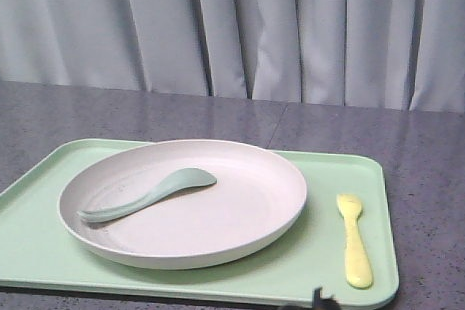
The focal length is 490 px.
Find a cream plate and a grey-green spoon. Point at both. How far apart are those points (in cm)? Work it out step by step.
Cream plate: pixel (185, 201), depth: about 49.6 cm
Grey-green spoon: pixel (149, 194), depth: about 49.1 cm
Offset in the image plane: about 3.5 cm
Depth offset = 49.6 - 49.1 = 0.5 cm
Total distance = sqrt(offset in the image plane^2 + depth offset^2) = sqrt(3.5^2 + 0.5^2) = 3.5 cm
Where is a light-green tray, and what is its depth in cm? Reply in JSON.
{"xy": [24, 238], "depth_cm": 44.2}
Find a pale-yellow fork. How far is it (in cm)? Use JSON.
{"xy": [353, 238], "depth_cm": 44.8}
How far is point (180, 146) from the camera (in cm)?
55.9
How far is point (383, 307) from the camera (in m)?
0.381
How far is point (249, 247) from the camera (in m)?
0.396
